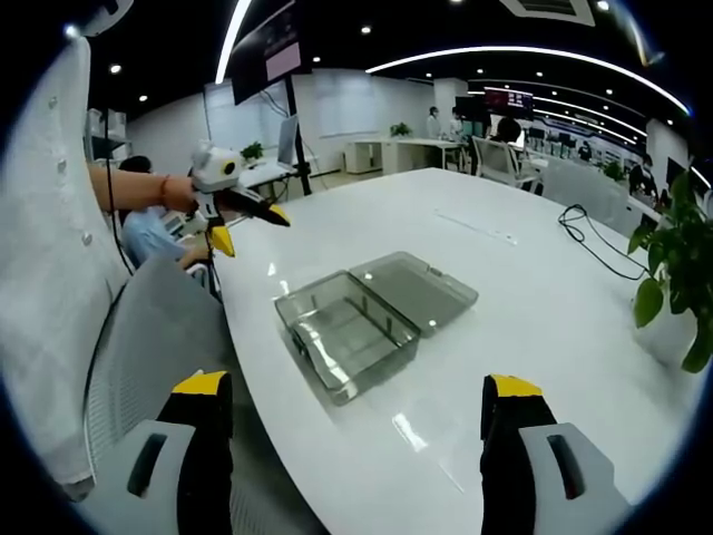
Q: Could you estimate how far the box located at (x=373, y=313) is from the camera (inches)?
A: roughly 12.2 inches
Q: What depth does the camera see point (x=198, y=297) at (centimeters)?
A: roughly 33.6 centimeters
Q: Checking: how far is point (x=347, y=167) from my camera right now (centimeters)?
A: roughly 472.9 centimeters
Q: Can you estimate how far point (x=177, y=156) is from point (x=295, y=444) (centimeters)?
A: roughly 528.7 centimeters
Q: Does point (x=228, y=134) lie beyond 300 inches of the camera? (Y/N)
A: N
